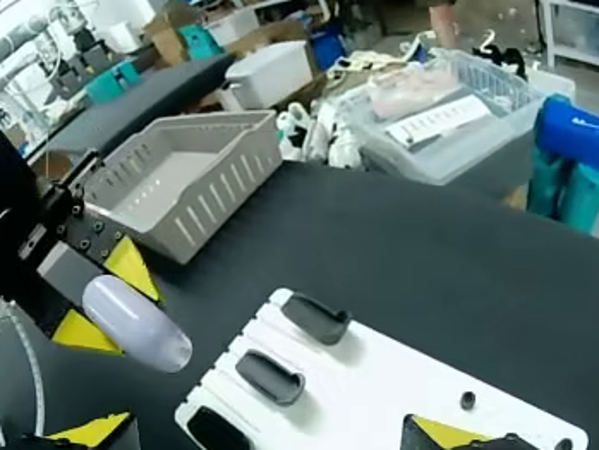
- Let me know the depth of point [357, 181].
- Point [357, 181] has a depth from the camera of 0.441 metres.
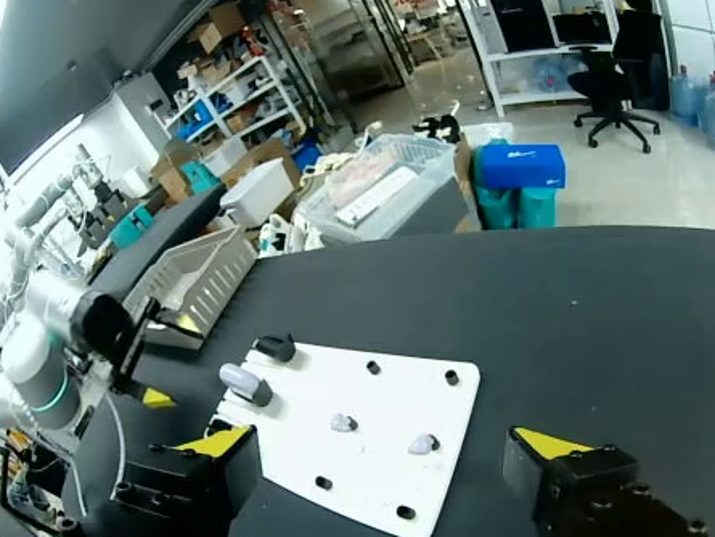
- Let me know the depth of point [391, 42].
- Point [391, 42] has a depth from the camera of 4.506 metres.
